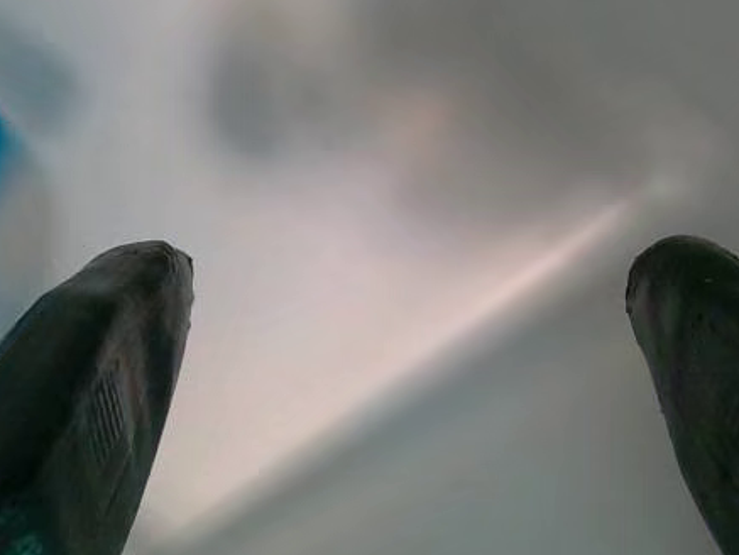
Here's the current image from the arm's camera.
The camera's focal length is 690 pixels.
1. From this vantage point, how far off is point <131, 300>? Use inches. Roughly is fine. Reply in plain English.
Relative to the camera, point <131, 300> sits at a depth of 3in.
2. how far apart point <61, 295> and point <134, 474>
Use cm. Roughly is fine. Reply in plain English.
From point <61, 295> to point <134, 474> it is 2cm.
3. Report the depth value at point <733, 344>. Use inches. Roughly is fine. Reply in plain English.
In this image, the depth of point <733, 344> is roughly 3in.
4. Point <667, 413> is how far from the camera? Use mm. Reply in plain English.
The range from the camera to point <667, 413> is 89mm.
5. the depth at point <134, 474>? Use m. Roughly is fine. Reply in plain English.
In this image, the depth of point <134, 474> is roughly 0.08m.
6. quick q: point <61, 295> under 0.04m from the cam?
No
